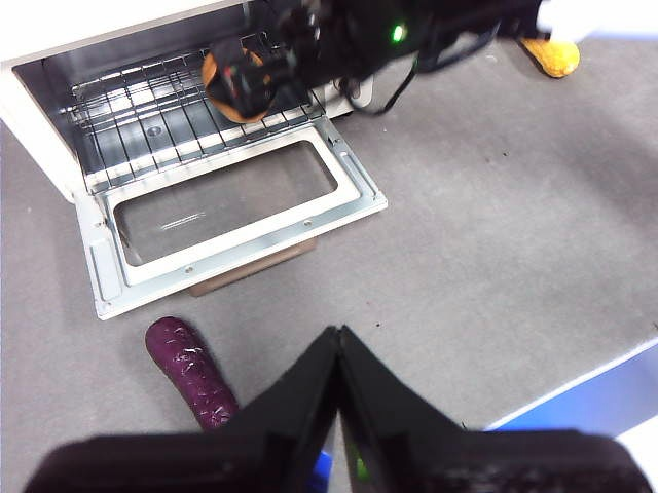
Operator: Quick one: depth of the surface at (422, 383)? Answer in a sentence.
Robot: In this image, the depth of the surface at (422, 383) is roughly 42.9 centimeters.
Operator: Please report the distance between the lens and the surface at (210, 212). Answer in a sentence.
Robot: The surface at (210, 212) lies at roughly 53.2 centimeters from the camera.
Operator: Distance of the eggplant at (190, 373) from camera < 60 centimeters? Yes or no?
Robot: Yes.
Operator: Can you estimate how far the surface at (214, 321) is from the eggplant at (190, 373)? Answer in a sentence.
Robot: distance from the eggplant at (190, 373) to the surface at (214, 321) is roughly 7.2 centimeters
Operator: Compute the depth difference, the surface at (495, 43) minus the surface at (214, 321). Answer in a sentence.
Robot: The distance from the camera to the surface at (495, 43) exceeds that to the surface at (214, 321) by 21.0 centimeters.
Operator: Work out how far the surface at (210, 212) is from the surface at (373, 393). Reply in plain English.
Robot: Straight-line distance, the surface at (210, 212) to the surface at (373, 393): 47.2 centimeters.
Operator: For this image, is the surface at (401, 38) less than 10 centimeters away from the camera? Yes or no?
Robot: No.
